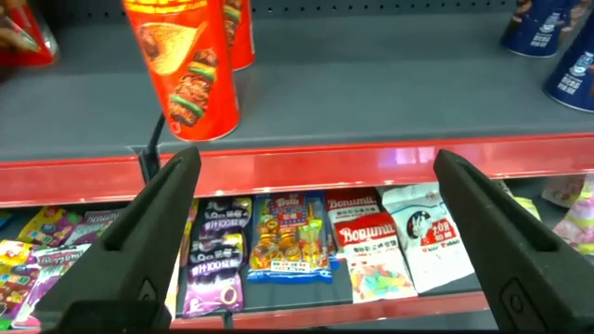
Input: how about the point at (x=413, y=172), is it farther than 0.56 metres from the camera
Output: no
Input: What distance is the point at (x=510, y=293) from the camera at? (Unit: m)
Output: It's roughly 0.081 metres from the lens.
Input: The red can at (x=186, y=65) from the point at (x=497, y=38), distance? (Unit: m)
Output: Looks like 0.416 metres.
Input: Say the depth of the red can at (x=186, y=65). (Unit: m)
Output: 0.216 metres from the camera.
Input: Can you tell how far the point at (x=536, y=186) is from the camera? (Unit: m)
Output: Roughly 0.746 metres from the viewpoint.
